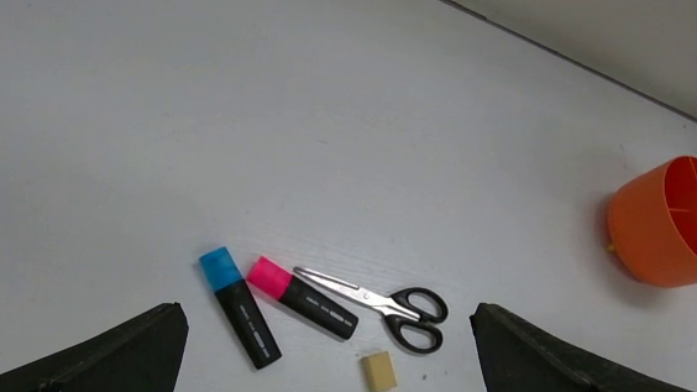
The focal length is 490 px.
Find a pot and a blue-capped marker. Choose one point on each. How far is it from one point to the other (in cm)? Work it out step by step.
Pot: at (672, 224), depth ~ 52.2 cm
Blue-capped marker: at (241, 308), depth ~ 39.2 cm
Offset across the image ~ 44.7 cm
Depth offset = 52.2 - 39.2 = 13.0 cm
Total distance = sqrt(offset across the image**2 + depth offset**2) = sqrt(44.7**2 + 13.0**2) = 46.6 cm
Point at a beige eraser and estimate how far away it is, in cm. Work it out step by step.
Location: (378, 371)
Edge pixels: (373, 353), (383, 391)
Apparent size = sqrt((383 - 373)**2 + (391 - 353)**2) = 39 px
Real size ~ 3.4 cm
Distance = focal length * real size / apparent size = 490 * 3.4 / 39 = 42.7 cm
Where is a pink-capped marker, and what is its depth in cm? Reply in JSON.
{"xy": [302, 296], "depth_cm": 41.5}
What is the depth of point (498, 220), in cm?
55.1
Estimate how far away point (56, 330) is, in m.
0.351
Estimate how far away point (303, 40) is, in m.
0.523
